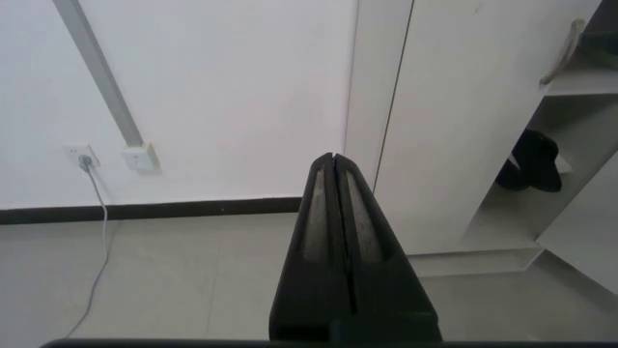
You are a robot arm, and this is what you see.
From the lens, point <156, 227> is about 85.5cm away.
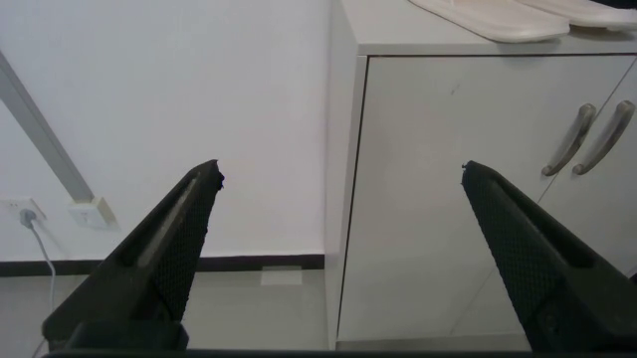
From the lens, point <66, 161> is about 57.6cm away.
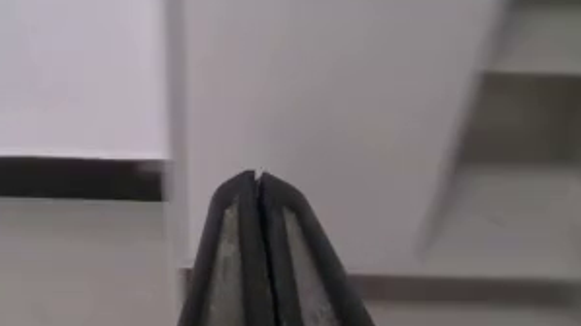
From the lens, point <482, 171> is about 70.2cm away.
